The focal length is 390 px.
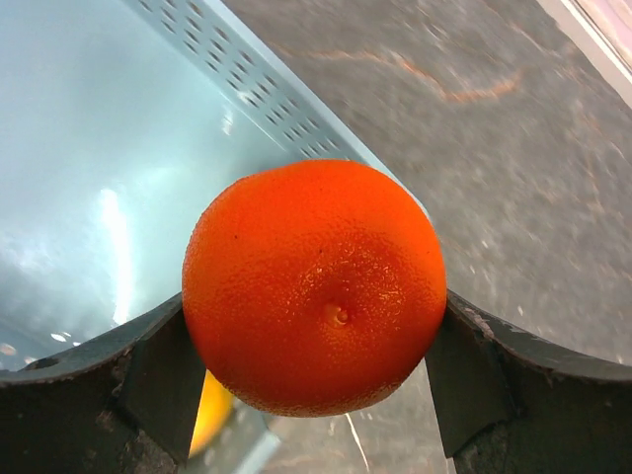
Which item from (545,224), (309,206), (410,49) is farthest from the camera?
(545,224)

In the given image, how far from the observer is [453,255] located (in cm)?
32.2

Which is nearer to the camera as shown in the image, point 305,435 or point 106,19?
point 106,19

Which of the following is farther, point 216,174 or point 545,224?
point 545,224

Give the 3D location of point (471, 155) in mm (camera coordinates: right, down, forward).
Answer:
(122, -66, 315)

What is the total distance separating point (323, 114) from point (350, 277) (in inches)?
4.49

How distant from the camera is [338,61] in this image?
0.268m

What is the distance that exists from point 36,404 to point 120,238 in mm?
202

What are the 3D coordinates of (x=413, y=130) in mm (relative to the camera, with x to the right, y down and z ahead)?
(70, -81, 294)

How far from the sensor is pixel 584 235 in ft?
1.213

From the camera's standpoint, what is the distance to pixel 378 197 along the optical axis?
10.0 cm

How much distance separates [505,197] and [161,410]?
0.319m

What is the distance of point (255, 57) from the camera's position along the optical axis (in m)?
0.177

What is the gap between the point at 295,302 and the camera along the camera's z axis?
0.298 feet

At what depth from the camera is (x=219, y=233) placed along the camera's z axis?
3.81 inches

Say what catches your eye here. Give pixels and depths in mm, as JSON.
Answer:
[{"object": "round orange toy fruit", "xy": [314, 286], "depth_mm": 91}, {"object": "light-blue basket", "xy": [247, 89], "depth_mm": 215}]

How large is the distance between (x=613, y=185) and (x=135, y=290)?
433mm

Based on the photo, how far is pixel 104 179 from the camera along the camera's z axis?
0.748 ft
